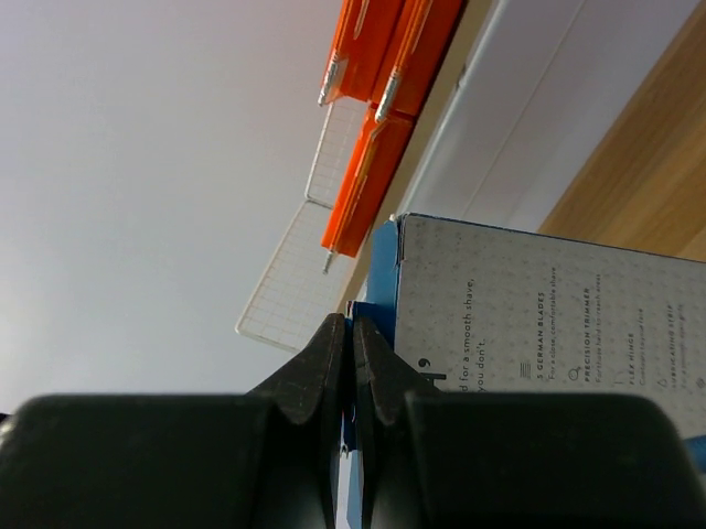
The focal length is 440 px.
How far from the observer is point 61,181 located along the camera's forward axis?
51.8 cm

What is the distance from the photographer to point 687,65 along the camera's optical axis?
0.290 meters

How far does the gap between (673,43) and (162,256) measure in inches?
22.42

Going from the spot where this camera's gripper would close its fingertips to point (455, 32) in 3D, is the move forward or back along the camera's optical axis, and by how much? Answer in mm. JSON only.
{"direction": "forward", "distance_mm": 40}

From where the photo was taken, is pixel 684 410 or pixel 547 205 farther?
pixel 547 205

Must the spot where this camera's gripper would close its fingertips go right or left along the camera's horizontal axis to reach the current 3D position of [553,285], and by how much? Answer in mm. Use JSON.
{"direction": "right", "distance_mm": 72}

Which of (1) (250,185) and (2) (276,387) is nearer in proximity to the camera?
(2) (276,387)

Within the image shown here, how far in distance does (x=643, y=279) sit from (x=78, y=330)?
0.789 meters

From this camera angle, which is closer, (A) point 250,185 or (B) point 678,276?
(B) point 678,276

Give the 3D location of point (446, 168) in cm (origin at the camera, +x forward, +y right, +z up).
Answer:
(42.4, 9.3, 9.3)

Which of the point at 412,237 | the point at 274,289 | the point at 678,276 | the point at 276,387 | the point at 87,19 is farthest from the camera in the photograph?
the point at 87,19

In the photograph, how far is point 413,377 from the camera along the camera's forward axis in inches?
3.50

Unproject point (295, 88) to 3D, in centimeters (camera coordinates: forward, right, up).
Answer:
(41.0, -5.3, 16.5)

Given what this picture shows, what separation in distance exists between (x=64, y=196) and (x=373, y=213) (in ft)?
1.527

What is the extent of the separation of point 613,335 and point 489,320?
49mm

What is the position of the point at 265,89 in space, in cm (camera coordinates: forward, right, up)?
(41.4, -8.2, 16.6)

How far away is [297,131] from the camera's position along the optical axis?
0.435 meters

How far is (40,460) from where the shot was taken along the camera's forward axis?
0.101ft

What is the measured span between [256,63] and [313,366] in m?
0.378

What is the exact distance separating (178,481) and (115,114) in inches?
20.23

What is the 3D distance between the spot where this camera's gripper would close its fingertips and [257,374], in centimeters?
60.2

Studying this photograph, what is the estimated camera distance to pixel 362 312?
0.459 feet

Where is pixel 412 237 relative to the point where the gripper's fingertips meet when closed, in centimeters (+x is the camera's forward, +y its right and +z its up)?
(-1.4, 2.2, 2.7)

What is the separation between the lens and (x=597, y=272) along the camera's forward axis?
6.04 inches

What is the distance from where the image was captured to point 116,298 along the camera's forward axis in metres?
0.641

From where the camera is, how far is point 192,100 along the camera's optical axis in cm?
43.1

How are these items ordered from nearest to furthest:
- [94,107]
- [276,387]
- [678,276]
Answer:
[276,387]
[678,276]
[94,107]
